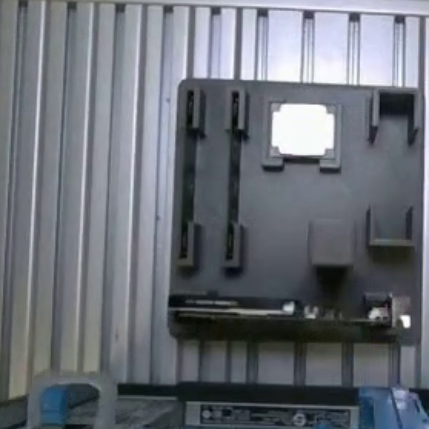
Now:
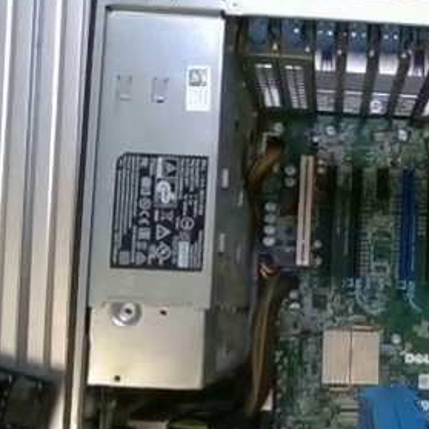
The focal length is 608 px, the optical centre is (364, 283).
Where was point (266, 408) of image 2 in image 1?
out of view
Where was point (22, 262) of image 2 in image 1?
out of view
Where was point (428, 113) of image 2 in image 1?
out of view
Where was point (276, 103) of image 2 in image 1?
out of view
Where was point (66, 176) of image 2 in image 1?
out of view
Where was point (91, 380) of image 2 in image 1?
out of view
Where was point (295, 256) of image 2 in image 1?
out of view
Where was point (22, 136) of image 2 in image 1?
out of view
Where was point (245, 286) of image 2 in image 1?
out of view
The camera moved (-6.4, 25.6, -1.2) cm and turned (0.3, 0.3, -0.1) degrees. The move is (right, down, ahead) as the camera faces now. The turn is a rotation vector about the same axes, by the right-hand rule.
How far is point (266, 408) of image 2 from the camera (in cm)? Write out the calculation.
In image 1: out of view, so can't triangulate
Estimated depth: about 42.3 cm
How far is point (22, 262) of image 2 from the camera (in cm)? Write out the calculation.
In image 1: out of view, so can't triangulate
Estimated depth: about 48.9 cm
